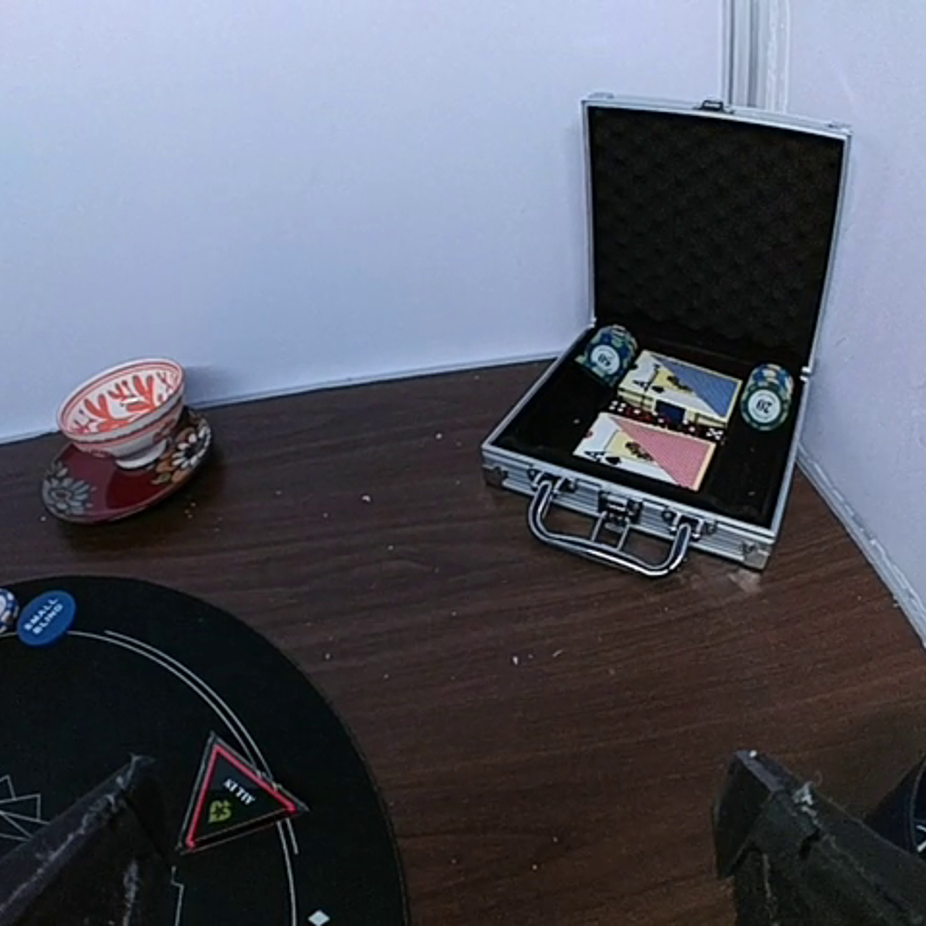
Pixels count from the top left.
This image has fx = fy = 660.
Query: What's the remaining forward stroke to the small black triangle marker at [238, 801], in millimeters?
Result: 128 mm
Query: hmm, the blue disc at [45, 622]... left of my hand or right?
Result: left
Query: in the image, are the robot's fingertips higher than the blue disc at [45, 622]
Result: no
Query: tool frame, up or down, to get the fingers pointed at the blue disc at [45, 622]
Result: down
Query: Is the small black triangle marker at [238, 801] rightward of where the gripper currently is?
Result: no
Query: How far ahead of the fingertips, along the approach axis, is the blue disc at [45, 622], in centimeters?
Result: 24.2 cm
